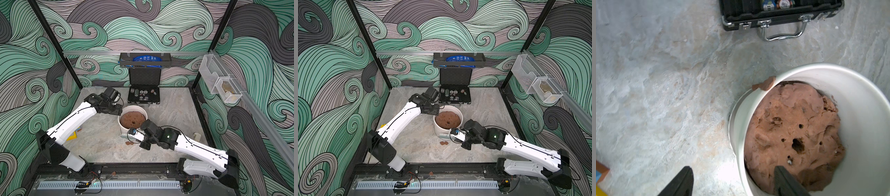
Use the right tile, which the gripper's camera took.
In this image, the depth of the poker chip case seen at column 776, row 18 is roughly 27.4 cm.
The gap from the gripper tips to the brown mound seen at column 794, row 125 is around 13.9 cm.
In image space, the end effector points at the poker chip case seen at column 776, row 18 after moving up.
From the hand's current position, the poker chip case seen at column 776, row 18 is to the right.
